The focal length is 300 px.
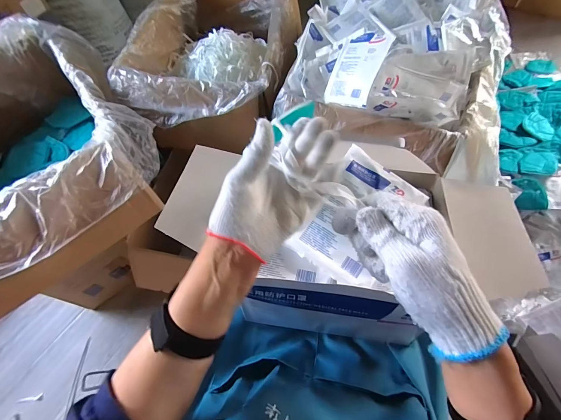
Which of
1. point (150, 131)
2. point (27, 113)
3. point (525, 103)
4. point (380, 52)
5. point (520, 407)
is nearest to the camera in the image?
point (520, 407)

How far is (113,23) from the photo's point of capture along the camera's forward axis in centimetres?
167.1

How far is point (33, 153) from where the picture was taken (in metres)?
0.92

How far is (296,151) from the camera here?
0.30 metres

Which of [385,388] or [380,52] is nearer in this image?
[385,388]

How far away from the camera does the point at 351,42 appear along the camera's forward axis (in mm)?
649

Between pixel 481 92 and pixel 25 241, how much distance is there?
1.02 meters

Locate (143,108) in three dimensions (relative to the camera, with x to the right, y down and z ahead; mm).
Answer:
(-368, -274, 812)

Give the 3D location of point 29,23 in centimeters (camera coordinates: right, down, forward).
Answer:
(-71.9, -53.7, 87.3)

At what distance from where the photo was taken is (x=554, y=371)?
0.83 m

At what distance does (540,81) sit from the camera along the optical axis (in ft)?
4.14

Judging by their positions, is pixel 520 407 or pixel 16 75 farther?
pixel 16 75

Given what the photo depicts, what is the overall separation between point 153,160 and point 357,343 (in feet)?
1.88

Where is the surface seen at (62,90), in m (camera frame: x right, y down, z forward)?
(-0.758, -0.417, 1.060)

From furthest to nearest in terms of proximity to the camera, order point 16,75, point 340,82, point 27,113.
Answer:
point 27,113 → point 16,75 → point 340,82

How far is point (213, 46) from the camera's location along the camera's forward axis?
0.85m

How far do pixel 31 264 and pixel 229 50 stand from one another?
700 millimetres

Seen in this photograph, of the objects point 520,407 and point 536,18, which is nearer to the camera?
point 520,407

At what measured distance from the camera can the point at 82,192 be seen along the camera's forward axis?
62.9 centimetres

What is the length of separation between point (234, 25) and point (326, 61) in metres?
0.70

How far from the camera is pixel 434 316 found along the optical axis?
0.22 metres

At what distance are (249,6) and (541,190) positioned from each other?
119.7 cm

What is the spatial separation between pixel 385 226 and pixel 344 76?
494 mm
